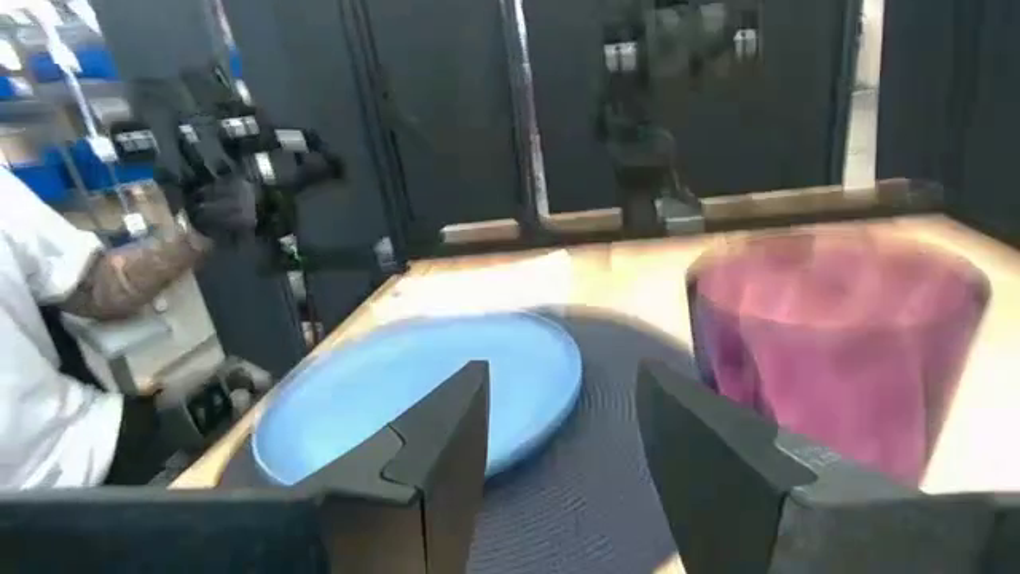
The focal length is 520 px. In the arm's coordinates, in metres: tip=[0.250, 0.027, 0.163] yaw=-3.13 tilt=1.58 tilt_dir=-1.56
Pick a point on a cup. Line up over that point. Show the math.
Cup: pixel (837, 351)
Going straight down, the gripper lands: below the picture
Gap right in the picture ≈ 0.083 m
Gap up in the picture ≈ 0.040 m
Picture right, in the arm's axes = (cos(yaw), sin(yaw)) = (cos(-3.13), sin(-3.13)) = (-1.000, -0.012)
Picture up, in the arm's axes = (-sin(yaw), cos(yaw)) = (0.012, -1.000)
Move = gap right · picture right + gap up · picture up = 0.083 · (-1.000, -0.012) + 0.040 · (0.012, -1.000) = (-0.083, -0.041) m
Goal = tip + move = (0.250, 0.027) + (-0.083, -0.041) = (0.167, -0.014) m
Distance to move = √((-0.083)² + (-0.041)²) = 0.093 m
Already lined up (within 0.02 m)? 0.093 ≥ 0.02, so no
